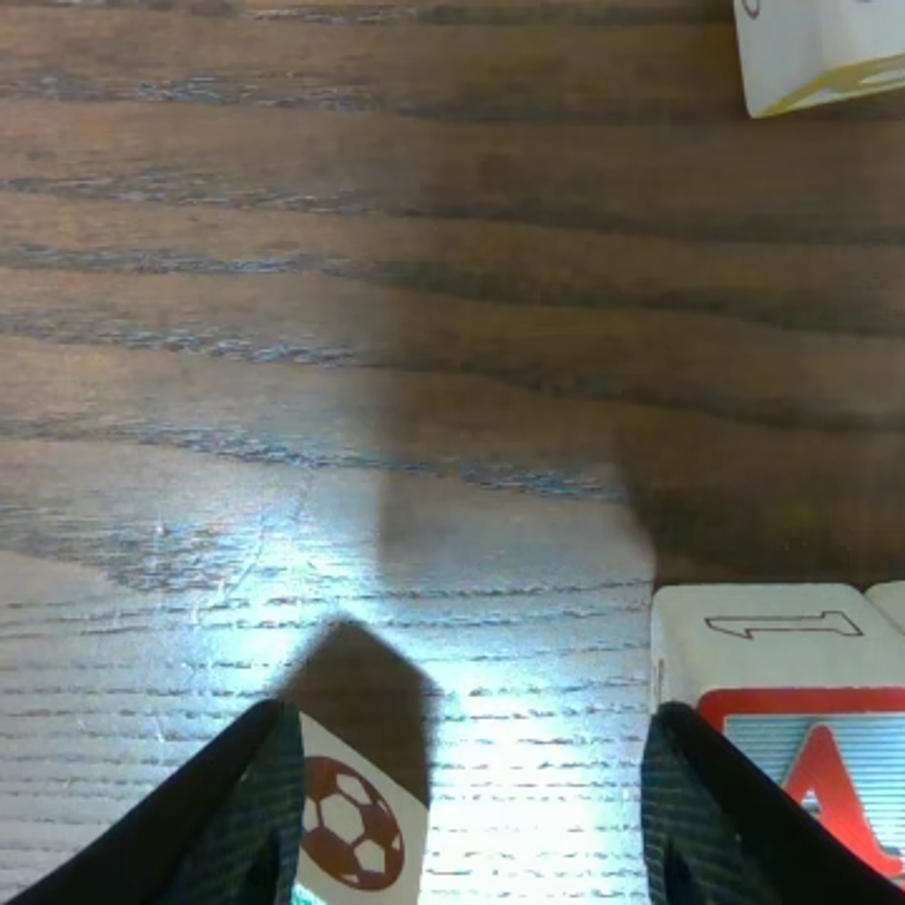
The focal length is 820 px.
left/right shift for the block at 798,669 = 3.9 centimeters right.
